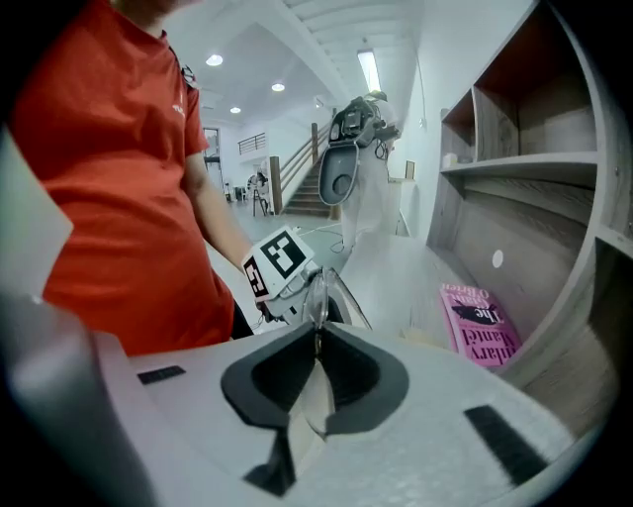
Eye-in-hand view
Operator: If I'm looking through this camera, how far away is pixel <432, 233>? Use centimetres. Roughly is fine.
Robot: 58 cm
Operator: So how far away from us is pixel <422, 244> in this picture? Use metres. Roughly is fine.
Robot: 0.63 m
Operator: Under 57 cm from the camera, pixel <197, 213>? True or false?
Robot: true
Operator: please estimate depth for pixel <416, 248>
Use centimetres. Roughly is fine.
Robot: 59 cm
